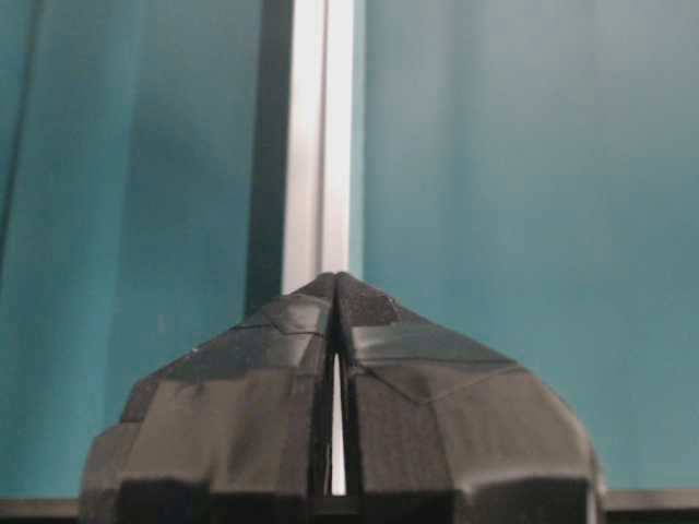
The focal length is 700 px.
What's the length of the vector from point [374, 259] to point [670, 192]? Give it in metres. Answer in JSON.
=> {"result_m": 0.172}
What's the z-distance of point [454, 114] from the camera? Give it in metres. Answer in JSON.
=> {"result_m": 0.397}
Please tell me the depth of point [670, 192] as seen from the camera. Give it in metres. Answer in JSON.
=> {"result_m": 0.390}
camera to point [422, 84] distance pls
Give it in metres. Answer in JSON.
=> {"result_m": 0.401}
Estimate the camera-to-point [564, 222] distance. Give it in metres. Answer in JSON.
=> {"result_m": 0.383}
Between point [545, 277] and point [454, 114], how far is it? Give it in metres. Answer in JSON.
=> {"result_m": 0.106}
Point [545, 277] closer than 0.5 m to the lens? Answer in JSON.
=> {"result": true}
